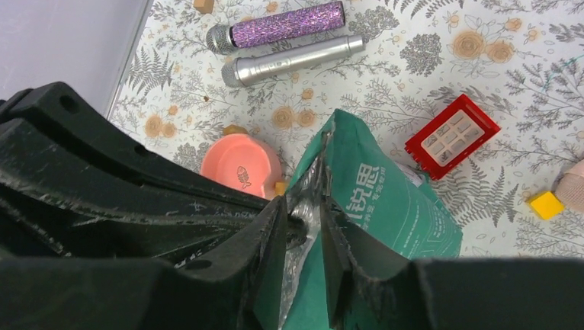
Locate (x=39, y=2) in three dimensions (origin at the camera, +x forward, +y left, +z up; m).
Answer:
(0.600, 0.452, 0.291)

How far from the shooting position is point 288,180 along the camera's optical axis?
52.6 centimetres

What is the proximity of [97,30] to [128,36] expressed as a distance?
0.065 m

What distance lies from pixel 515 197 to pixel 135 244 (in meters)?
0.435

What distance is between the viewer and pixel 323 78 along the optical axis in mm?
517

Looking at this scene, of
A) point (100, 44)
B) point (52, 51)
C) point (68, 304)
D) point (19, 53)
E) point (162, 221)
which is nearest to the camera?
point (68, 304)

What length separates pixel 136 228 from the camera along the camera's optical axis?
13.4cm

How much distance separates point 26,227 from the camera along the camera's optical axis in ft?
0.358

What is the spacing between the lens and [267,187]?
471 millimetres

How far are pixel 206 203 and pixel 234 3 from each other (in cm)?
55.4

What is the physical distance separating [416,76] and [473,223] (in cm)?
21.5

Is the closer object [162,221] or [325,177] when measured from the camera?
[162,221]

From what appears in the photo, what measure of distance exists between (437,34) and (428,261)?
499mm

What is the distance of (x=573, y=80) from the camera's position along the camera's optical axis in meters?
0.385

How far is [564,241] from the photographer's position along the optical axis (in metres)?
0.379

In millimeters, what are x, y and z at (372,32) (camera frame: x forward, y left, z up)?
(490, -122, 201)

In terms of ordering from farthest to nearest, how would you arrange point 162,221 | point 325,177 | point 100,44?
point 100,44, point 325,177, point 162,221

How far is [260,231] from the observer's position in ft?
0.327

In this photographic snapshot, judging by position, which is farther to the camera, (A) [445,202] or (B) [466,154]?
(A) [445,202]

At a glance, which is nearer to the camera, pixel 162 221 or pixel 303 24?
pixel 162 221

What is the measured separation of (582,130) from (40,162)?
0.510 metres

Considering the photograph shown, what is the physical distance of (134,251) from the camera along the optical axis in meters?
0.144

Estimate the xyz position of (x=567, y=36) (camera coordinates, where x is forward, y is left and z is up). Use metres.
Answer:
(0.391, -0.343, 0.160)
